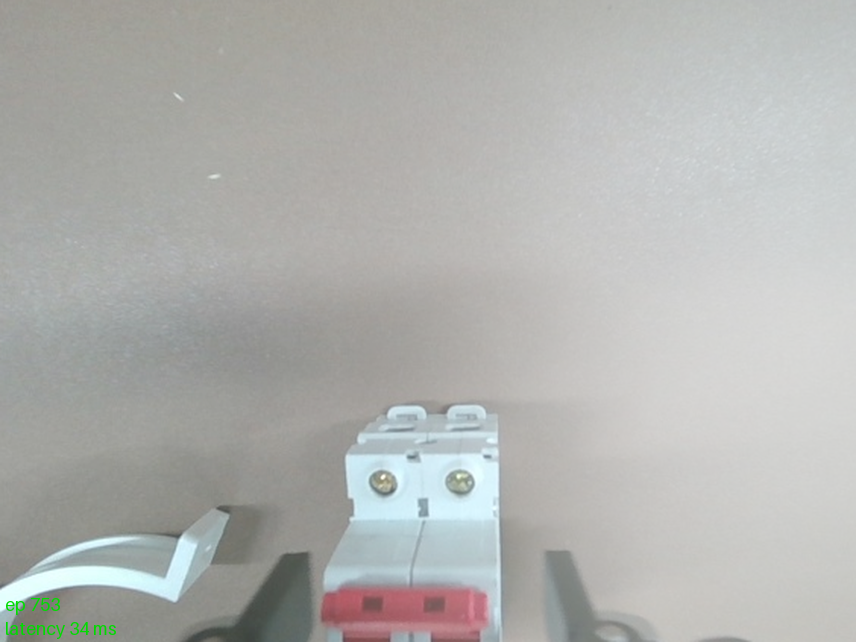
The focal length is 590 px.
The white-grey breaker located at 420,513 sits 38 mm from the gripper's fingertips.
